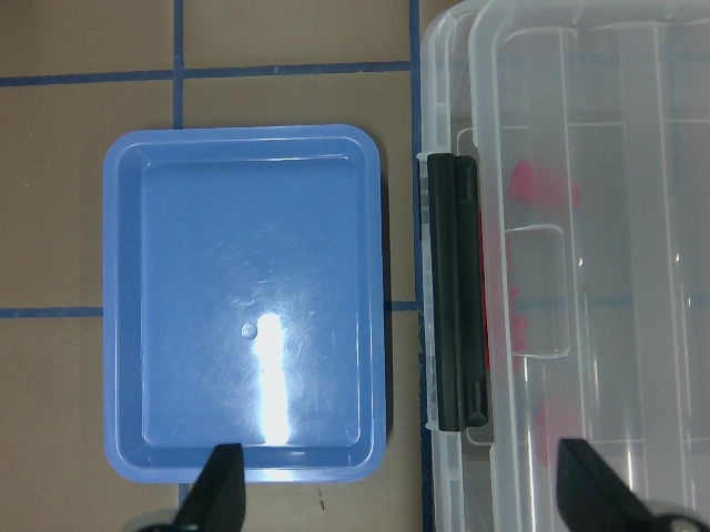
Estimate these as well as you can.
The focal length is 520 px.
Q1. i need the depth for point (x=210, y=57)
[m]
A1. Point (x=210, y=57) sits about 0.522 metres away.

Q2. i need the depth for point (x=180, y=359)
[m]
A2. Point (x=180, y=359) sits about 0.520 metres away.

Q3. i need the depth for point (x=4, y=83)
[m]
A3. Point (x=4, y=83) sits about 0.529 metres away.

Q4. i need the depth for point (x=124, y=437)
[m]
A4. Point (x=124, y=437) sits about 0.500 metres away.

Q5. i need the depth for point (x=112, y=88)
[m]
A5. Point (x=112, y=88) sits about 0.524 metres away.

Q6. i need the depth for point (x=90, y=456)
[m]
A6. Point (x=90, y=456) sits about 0.529 metres away.

